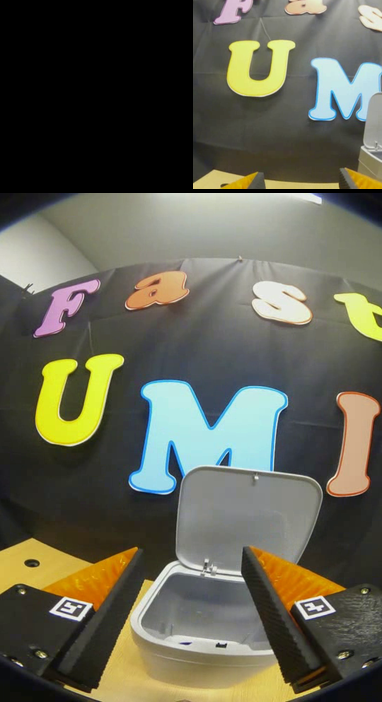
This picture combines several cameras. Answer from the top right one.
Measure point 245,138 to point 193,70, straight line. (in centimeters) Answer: 56.6 centimeters
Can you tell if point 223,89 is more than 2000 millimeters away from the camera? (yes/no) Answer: no
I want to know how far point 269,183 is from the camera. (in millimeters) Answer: 665 millimeters
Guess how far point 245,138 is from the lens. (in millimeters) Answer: 756 millimeters
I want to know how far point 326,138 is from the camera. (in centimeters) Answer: 73.3 centimeters
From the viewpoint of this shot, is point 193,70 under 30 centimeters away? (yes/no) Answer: no
